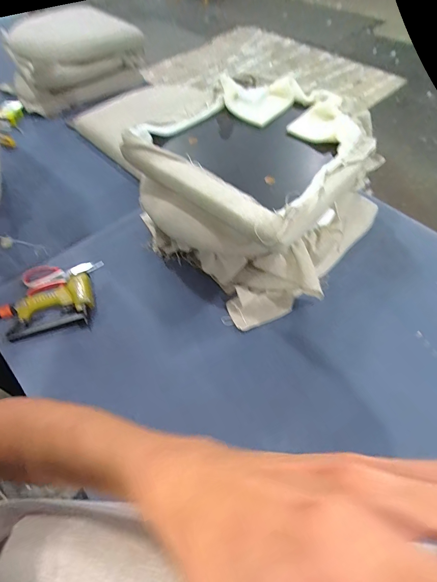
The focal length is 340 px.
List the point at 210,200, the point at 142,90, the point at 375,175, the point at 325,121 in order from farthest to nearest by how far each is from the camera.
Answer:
1. the point at 375,175
2. the point at 142,90
3. the point at 325,121
4. the point at 210,200

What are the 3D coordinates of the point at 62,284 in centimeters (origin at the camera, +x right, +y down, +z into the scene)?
(-40.0, -1.8, 87.1)

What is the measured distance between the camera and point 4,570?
0.247 metres

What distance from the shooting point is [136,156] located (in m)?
0.719

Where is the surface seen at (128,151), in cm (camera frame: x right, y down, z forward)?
(-18.7, -28.9, 70.6)

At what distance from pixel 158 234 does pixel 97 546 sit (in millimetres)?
690

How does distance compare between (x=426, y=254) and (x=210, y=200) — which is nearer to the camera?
(x=210, y=200)

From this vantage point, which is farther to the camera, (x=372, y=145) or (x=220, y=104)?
(x=220, y=104)

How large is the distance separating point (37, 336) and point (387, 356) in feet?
2.615

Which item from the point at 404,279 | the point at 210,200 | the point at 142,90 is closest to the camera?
the point at 210,200

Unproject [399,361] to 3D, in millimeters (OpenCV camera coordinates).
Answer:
(404, 158, 758)

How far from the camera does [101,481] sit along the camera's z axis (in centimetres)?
20.3

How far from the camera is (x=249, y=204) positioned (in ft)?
2.124

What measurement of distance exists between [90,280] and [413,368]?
0.801 meters

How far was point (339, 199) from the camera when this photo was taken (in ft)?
2.710

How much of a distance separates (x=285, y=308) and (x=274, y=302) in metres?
0.030

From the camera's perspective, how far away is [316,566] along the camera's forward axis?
0.106 meters

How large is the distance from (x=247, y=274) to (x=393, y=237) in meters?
0.453

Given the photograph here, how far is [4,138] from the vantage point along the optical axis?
1.481 meters

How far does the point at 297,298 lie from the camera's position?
82.5cm

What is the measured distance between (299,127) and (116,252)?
0.550 metres

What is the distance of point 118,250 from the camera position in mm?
920

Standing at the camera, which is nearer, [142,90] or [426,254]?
[426,254]
